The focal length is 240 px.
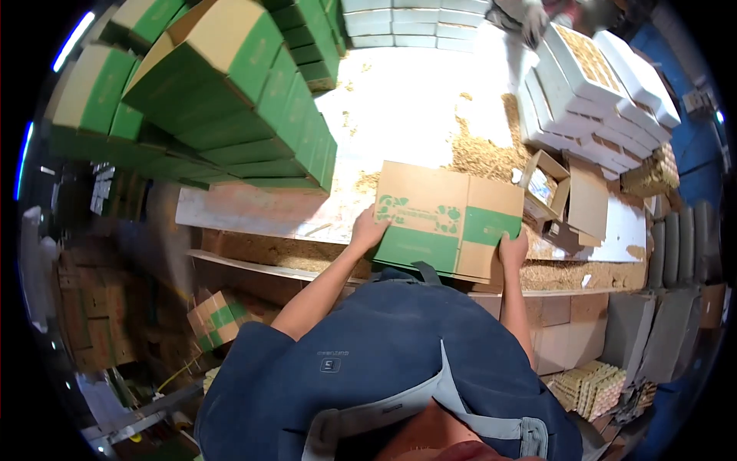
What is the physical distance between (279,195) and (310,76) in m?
0.453

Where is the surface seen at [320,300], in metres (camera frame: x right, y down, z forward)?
(-0.108, 0.135, 0.415)

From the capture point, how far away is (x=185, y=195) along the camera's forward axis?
801mm

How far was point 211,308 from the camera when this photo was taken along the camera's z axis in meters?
1.001

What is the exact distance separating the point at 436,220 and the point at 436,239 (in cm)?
30.0

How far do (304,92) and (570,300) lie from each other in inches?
70.93

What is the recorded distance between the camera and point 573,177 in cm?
55.4

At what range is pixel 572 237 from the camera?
23.75 inches

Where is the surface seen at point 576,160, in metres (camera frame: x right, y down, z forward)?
(0.703, -0.240, 0.592)

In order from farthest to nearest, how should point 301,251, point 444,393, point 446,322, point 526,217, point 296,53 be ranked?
point 301,251 → point 526,217 → point 296,53 → point 446,322 → point 444,393

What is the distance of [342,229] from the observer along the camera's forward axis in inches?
29.16

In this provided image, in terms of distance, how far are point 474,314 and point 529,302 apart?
1255 mm

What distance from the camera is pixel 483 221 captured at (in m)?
0.602

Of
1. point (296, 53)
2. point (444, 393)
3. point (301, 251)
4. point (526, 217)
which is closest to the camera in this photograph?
point (444, 393)

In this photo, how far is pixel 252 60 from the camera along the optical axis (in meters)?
0.269

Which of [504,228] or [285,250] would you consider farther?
[285,250]

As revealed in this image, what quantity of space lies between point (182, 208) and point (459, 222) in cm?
113.5

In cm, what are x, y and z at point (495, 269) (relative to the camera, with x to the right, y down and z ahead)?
(32.1, 11.5, 58.7)

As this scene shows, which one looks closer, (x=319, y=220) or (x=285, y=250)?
(x=319, y=220)

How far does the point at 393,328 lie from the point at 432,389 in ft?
0.288

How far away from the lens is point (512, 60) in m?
0.757

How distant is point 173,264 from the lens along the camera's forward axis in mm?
1507

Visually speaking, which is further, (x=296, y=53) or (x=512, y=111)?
(x=512, y=111)
